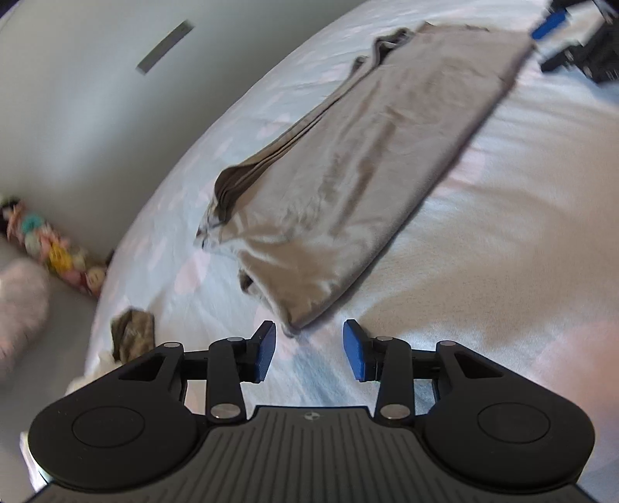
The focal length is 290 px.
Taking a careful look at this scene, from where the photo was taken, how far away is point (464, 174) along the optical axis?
0.530 ft

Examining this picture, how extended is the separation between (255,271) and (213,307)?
0.075m

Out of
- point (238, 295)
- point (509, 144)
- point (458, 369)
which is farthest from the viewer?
point (238, 295)

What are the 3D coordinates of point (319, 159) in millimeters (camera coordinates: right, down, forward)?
(9, -94, 266)

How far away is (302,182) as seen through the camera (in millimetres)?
263

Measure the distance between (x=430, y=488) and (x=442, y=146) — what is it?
0.667 ft

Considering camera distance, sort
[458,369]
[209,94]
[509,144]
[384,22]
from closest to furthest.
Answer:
[458,369] < [509,144] < [384,22] < [209,94]

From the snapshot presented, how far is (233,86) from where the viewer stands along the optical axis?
157.4 cm

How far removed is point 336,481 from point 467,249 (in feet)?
0.432

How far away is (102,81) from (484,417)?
2.117m

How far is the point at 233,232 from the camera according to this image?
0.282 meters

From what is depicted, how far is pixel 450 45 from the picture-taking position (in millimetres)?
239

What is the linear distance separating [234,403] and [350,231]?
15.3 cm

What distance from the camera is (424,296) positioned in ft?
0.461

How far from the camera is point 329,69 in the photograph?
468 millimetres

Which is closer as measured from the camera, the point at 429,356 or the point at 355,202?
the point at 429,356

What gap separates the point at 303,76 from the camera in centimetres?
55.0

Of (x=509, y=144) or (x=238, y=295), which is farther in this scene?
(x=238, y=295)

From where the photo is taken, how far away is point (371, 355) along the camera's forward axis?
0.101 metres

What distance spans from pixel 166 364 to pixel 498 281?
0.467ft

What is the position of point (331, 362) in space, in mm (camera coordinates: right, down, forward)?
(12, 59, 156)

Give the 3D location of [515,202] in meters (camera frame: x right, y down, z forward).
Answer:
(0.113, -0.031, 0.129)
